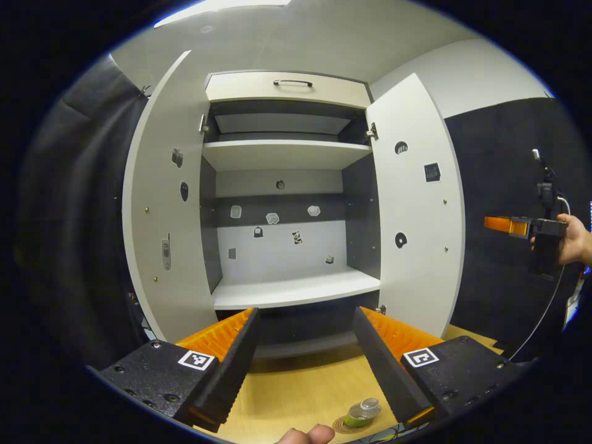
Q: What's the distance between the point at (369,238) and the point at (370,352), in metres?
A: 0.522 metres
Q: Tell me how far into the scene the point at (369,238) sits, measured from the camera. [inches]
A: 22.7 inches
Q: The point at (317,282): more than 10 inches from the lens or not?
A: yes
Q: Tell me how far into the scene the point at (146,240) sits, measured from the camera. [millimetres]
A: 179 millimetres
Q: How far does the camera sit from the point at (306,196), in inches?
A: 28.8 inches
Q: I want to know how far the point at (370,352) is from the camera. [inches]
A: 3.5 inches
